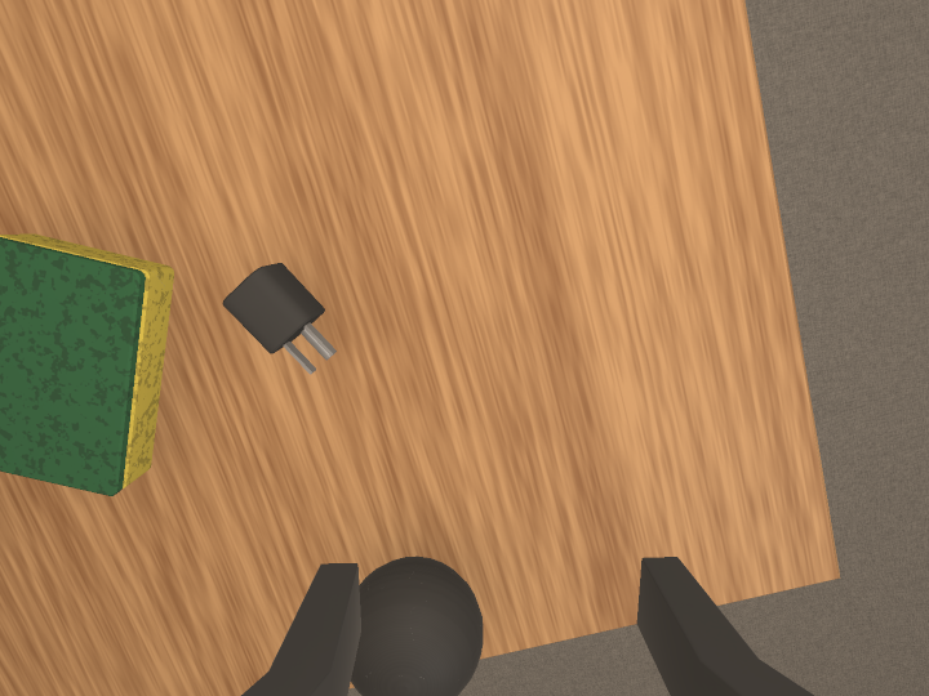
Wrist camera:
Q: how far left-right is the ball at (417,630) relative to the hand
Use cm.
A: left: 2.4 cm
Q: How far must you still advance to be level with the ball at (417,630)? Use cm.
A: ~10.3 cm
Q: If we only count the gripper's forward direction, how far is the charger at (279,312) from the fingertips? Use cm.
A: ~13.2 cm
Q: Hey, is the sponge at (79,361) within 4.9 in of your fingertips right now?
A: no
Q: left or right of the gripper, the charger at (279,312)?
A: left
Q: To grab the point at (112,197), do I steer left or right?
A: left
